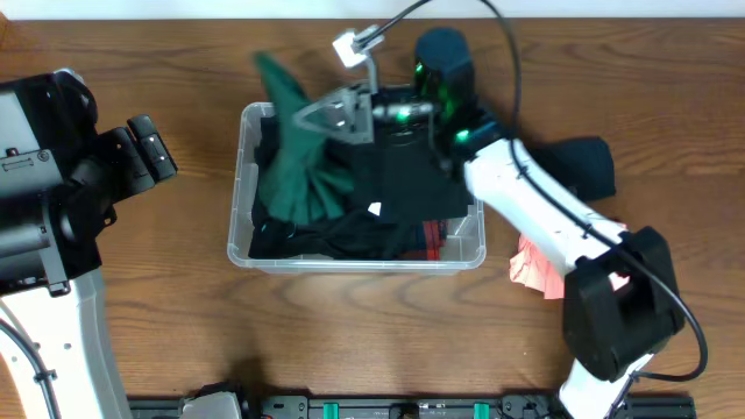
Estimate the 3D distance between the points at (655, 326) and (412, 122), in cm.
34.0
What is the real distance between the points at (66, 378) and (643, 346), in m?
0.458
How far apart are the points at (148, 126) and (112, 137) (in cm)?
3.9
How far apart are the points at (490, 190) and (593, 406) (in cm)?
27.9
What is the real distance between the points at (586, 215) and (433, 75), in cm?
21.6
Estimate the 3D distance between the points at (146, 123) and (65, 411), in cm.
28.2
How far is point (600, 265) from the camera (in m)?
0.449
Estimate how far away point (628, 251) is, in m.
0.481
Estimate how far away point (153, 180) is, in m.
0.518
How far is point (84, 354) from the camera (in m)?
0.351
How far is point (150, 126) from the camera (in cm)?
52.7
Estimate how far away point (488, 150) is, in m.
0.576
